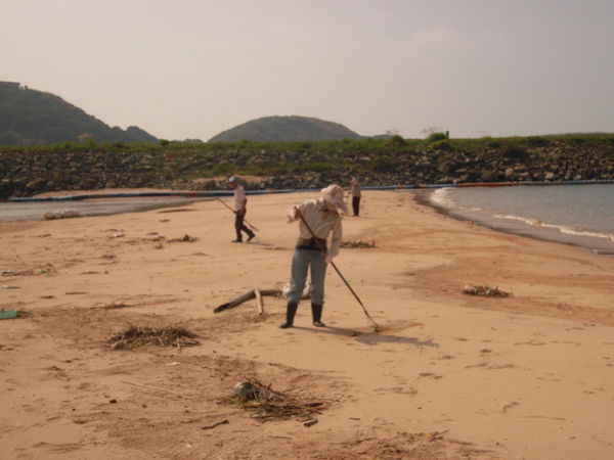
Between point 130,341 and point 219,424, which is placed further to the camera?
point 130,341

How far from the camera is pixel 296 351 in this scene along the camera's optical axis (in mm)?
6914

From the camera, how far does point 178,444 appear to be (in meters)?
4.59

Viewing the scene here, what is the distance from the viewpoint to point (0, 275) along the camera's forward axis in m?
11.9

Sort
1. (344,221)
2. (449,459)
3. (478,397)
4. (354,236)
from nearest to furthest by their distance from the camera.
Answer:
(449,459) < (478,397) < (354,236) < (344,221)

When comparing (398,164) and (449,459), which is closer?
(449,459)

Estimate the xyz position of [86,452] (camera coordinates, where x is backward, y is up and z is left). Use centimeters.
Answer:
(-443, -153, 151)

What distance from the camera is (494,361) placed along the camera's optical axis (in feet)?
20.7

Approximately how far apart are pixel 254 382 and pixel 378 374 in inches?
47.2

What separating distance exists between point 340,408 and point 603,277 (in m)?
8.36

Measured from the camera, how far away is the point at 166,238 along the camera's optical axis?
57.8 feet

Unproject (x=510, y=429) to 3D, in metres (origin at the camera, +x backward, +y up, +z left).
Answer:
(-4.71, -1.46, -1.48)

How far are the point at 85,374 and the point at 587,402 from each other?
4.42m

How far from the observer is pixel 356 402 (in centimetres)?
535

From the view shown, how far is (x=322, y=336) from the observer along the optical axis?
7.56m

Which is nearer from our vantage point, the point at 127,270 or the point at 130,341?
the point at 130,341

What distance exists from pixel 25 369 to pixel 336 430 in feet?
10.5

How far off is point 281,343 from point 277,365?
77cm

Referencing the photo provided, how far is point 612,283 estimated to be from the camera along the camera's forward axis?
1116 centimetres

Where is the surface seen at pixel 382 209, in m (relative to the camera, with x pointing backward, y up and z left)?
(-27.52, 0.89, -3.20)

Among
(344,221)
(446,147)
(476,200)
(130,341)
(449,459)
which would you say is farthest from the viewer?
(446,147)

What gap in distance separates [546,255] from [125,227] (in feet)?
43.5

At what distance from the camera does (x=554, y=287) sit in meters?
10.8
